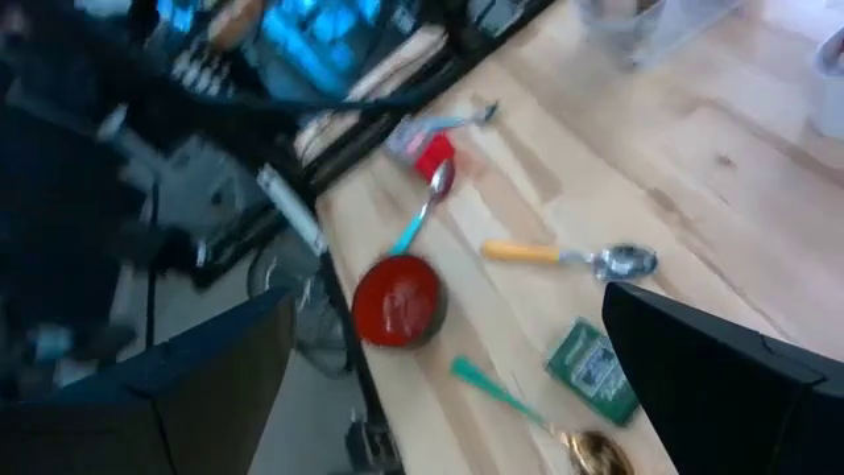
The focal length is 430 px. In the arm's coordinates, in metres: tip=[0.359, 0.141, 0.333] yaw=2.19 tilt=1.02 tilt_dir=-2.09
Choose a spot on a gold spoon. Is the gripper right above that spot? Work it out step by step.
Gold spoon: at (590, 453)
Where the gripper would land: (664, 428)
Error right in the picture ≈ -0.059 m
Error up in the picture ≈ -0.017 m
Picture right, in the arm's axes = (cos(yaw), sin(yaw)) = (cos(2.19), sin(2.19)) = (-0.580, 0.814)
Picture up, in the arm's axes = (-sin(yaw), cos(yaw)) = (-0.814, -0.580)
Move = error right × picture right + error up × picture up = -0.059 × (-0.580, 0.814) + (-0.017) × (-0.814, -0.580) = (0.048, -0.038) m
Goal = tip + move = (0.359, 0.141) + (0.048, -0.038) = (0.407, 0.103) m
Length of the move = √(0.048² + (-0.038)²) = 0.061 m
Lined up (within 0.02 m)? 0.061 ≥ 0.02, so no
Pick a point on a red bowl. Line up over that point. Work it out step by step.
Red bowl: at (400, 305)
Where the gripper would land: (664, 428)
Error right in the picture ≈ -0.238 m
Error up in the picture ≈ 0.142 m
Picture right, in the arm's axes = (cos(yaw), sin(yaw)) = (cos(2.19), sin(2.19)) = (-0.580, 0.814)
Picture up, in the arm's axes = (-sin(yaw), cos(yaw)) = (-0.814, -0.580)
Move = error right × picture right + error up × picture up = -0.238 × (-0.580, 0.814) + 0.142 × (-0.814, -0.580) = (0.022, -0.276) m
Goal = tip + move = (0.359, 0.141) + (0.022, -0.276) = (0.381, -0.135) m
Length of the move = √(0.022² + (-0.276)²) = 0.277 m
Lined up already (within 0.02 m)? 0.277 ≥ 0.02, so no
